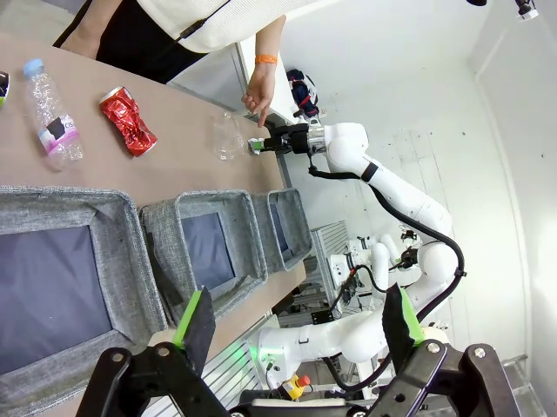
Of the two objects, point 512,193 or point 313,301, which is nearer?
point 313,301

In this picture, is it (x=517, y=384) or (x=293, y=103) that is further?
(x=517, y=384)

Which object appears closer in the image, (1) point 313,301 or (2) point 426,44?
(1) point 313,301

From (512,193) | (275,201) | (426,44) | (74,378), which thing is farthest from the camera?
(512,193)

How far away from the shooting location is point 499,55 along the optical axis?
2181 millimetres

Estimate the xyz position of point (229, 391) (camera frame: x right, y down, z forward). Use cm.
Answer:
(-15.2, 51.0, 79.6)

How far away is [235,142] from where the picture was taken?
90.8 cm

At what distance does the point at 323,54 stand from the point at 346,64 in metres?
0.392

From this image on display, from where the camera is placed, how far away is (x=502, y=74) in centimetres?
228.3

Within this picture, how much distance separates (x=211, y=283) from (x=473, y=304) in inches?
148.50

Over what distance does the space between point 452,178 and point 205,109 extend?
131.14 inches

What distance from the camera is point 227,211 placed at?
29.24 inches

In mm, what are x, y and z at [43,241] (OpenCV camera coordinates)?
(-305, 35, 322)

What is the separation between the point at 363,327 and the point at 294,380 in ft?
1.225

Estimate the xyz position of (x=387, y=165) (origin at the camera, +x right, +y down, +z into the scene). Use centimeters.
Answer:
(124.2, -56.7, 355.0)

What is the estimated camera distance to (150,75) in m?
0.690

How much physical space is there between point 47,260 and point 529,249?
13.227ft

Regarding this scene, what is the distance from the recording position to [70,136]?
0.350 m

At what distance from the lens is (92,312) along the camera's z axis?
0.365 meters

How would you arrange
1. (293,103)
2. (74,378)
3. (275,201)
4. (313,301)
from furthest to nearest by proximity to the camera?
(313,301) > (293,103) > (275,201) > (74,378)

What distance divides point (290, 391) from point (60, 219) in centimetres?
96.4

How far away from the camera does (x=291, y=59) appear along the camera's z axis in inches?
102.96

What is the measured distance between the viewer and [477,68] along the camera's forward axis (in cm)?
282.9
